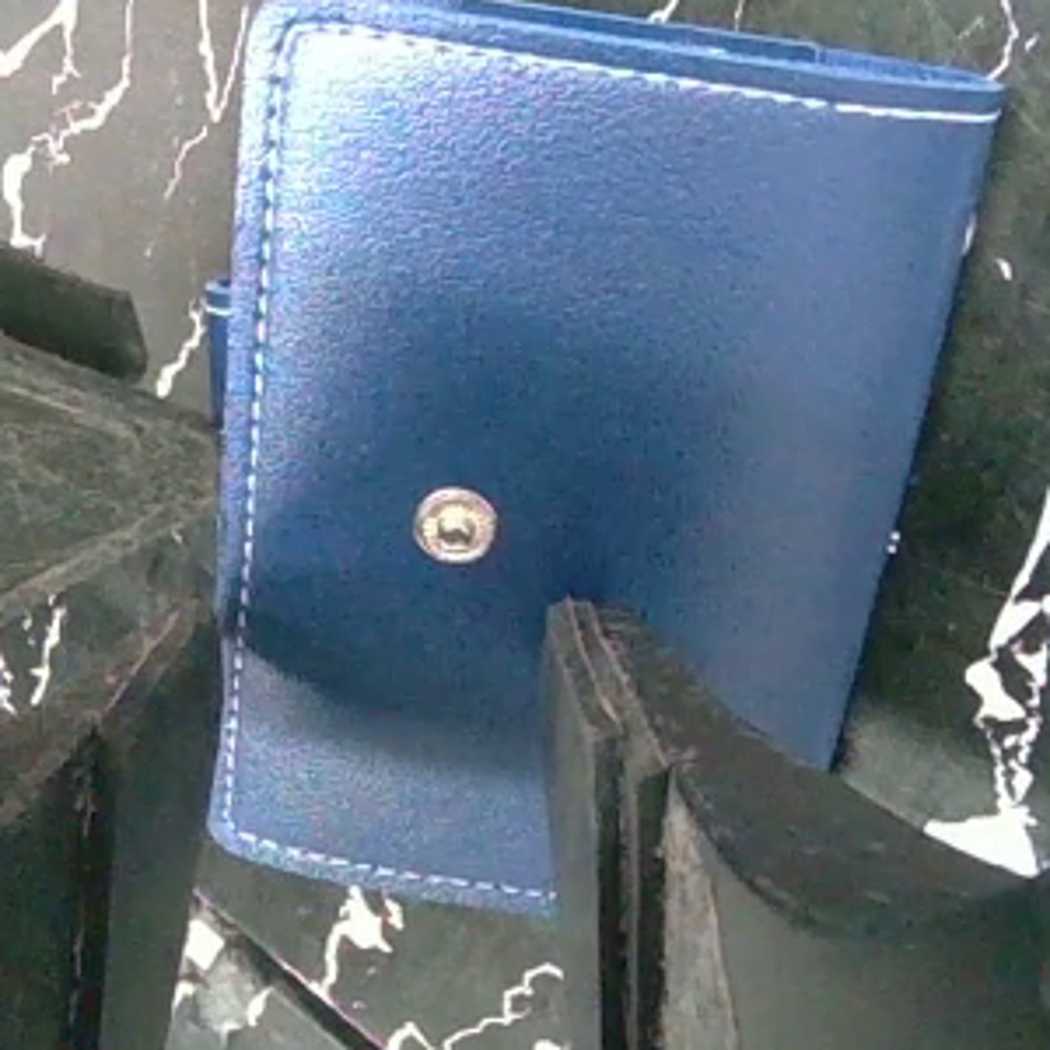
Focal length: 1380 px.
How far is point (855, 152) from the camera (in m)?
0.129
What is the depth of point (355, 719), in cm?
15.9
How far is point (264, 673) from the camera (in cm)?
15.8
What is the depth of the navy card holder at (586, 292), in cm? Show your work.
True span ≈ 7.2 cm
Opposite edges: (224, 414), (896, 510)
Apparent span = sqrt((896 - 224)^2 + (510 - 414)^2) = 679 px
Depth = focal length * true span / apparent span = 1380 * 7.2 / 679 = 14.6 cm
